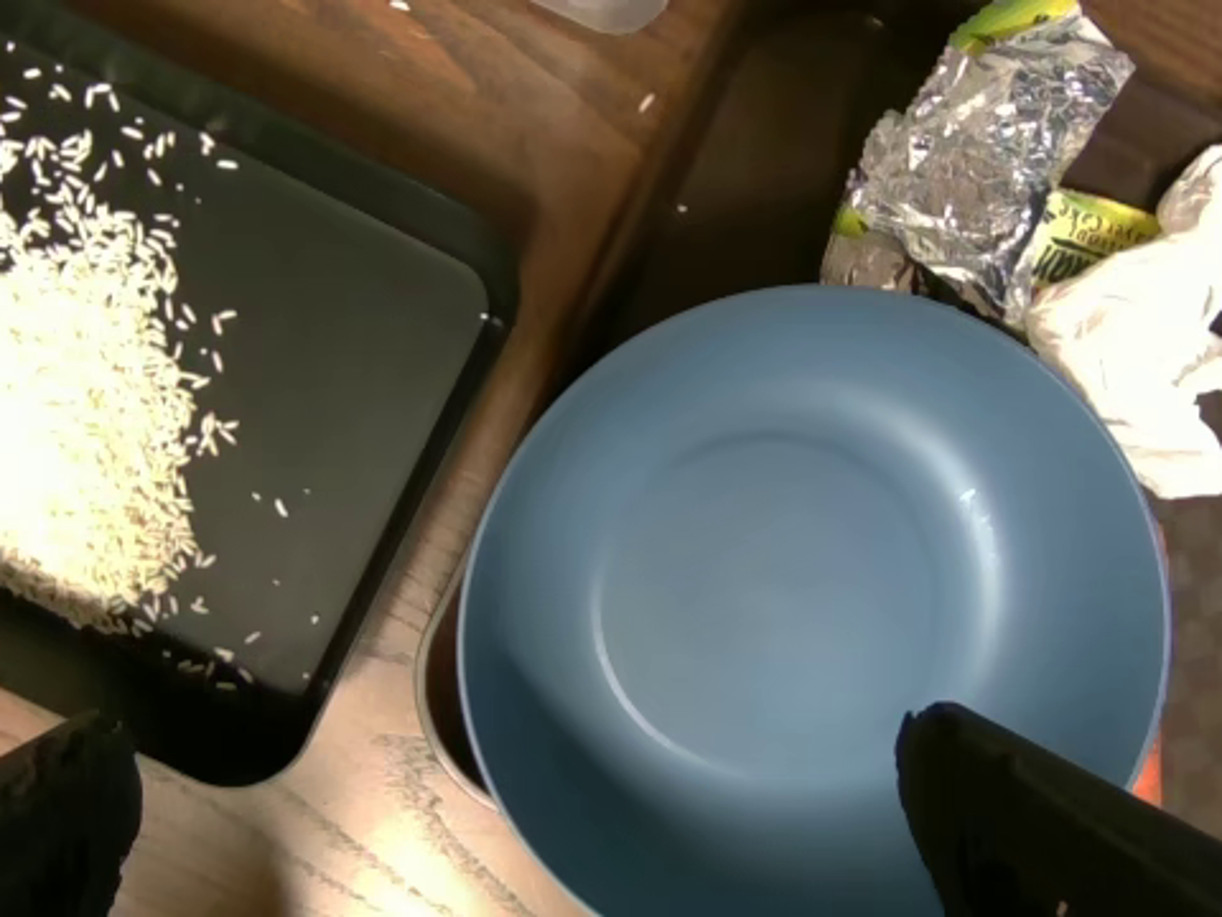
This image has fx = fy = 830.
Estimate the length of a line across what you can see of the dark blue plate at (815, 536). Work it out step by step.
Physical size: about 19.8 cm
Edge pixels: (464, 602), (1167, 602)
Size in pixels = 1167 - 464 = 703 px
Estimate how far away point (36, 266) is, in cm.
27.1
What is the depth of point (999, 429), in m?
0.247
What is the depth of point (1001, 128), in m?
0.228
